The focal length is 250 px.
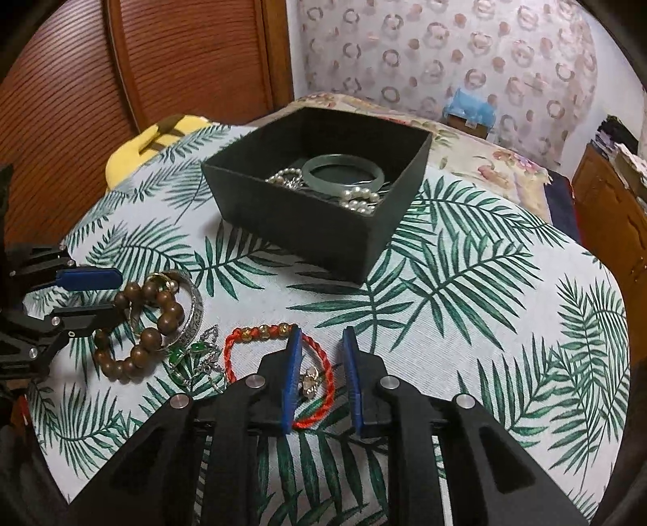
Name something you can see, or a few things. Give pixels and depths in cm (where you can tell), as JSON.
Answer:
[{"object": "jade bangle", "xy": [344, 172]}, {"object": "brown wooden bead bracelet", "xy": [162, 320]}, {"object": "green-stone chain", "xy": [190, 352]}, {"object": "black box", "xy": [303, 231], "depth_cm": 14.1}, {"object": "silver bangle", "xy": [194, 308]}, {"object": "red cord bracelet", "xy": [259, 336]}]

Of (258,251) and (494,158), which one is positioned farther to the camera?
(494,158)

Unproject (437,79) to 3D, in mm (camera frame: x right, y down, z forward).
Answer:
(837, -1410, 1253)

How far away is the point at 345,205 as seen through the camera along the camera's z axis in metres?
0.175

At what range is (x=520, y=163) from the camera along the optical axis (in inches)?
31.31

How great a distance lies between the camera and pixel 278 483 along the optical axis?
8.8 cm

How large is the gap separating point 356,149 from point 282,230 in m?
0.121

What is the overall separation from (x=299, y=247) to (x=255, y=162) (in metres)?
0.095

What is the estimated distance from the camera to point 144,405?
109 millimetres

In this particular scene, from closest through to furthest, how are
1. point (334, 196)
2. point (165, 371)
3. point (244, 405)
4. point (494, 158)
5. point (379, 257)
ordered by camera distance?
point (244, 405) < point (165, 371) < point (379, 257) < point (334, 196) < point (494, 158)

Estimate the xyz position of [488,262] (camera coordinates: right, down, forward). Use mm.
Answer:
(125, -8, 157)

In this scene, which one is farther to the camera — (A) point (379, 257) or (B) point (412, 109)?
(B) point (412, 109)

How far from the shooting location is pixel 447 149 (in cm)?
83.7

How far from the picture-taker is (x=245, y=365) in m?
0.127

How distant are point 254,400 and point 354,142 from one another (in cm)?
22.0

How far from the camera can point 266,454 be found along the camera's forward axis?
0.321 ft

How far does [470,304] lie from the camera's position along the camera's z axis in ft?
0.457

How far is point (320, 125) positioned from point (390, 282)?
166mm
